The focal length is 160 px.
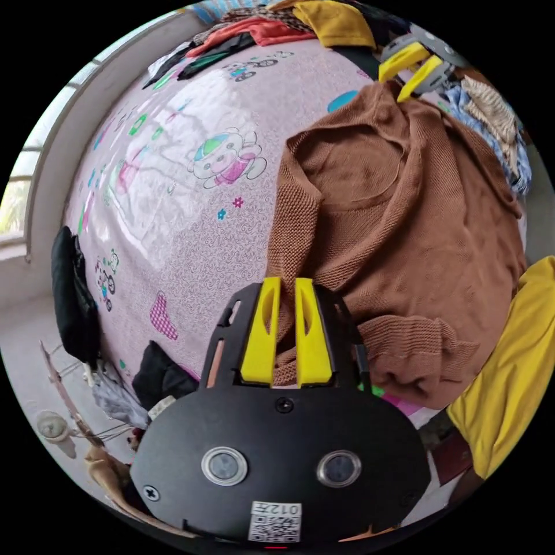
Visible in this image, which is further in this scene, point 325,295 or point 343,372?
point 325,295

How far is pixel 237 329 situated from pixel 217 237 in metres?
0.169

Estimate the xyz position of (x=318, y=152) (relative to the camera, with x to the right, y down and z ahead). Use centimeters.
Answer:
(4.9, -16.7, 16.6)

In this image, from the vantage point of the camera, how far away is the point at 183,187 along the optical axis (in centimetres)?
21.4

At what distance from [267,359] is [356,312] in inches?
5.84

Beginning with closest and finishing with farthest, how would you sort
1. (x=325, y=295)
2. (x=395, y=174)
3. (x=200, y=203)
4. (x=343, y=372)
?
1. (x=343, y=372)
2. (x=325, y=295)
3. (x=395, y=174)
4. (x=200, y=203)

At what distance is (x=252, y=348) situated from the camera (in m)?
0.073

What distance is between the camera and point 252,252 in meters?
0.202

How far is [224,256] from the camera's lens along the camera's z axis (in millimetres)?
211

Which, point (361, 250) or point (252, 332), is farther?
point (361, 250)

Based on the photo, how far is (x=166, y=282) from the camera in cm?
23.8

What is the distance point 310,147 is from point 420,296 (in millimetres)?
240

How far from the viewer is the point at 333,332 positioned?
0.079 m

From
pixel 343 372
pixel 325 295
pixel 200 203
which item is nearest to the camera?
pixel 343 372

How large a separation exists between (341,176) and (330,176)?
0.014 meters

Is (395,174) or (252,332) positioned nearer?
(252,332)

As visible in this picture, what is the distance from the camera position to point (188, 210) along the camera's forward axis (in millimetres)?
216

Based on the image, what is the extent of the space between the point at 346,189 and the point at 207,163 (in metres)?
0.212

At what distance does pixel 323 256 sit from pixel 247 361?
0.480 feet

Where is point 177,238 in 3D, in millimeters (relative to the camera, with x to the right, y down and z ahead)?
(-163, -71, 224)

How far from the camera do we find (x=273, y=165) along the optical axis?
184 mm

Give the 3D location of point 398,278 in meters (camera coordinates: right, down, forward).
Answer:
(0.148, -0.005, 0.172)

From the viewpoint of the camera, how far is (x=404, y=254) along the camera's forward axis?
0.568 feet
